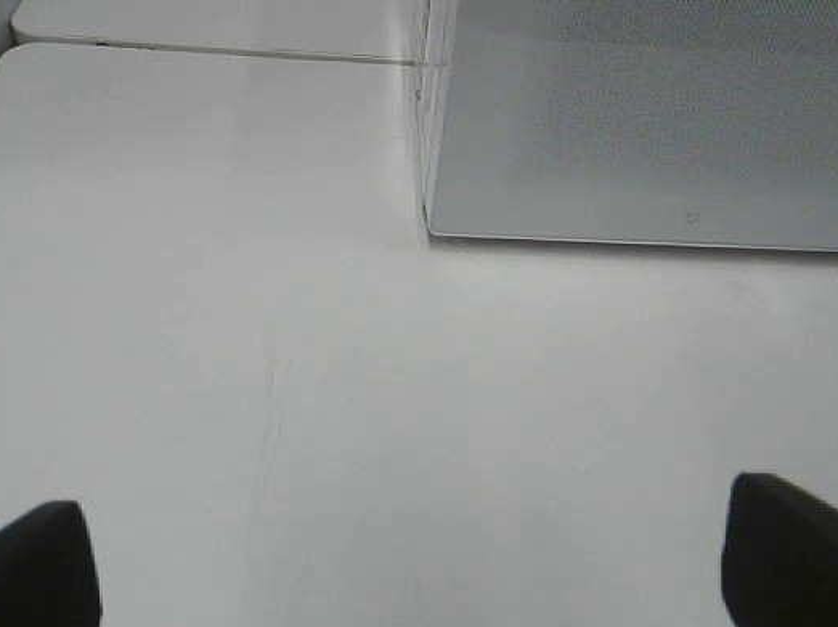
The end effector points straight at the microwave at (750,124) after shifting 208 millimeters right and 29 millimeters up.
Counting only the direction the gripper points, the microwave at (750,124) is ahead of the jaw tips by 393 millimeters.
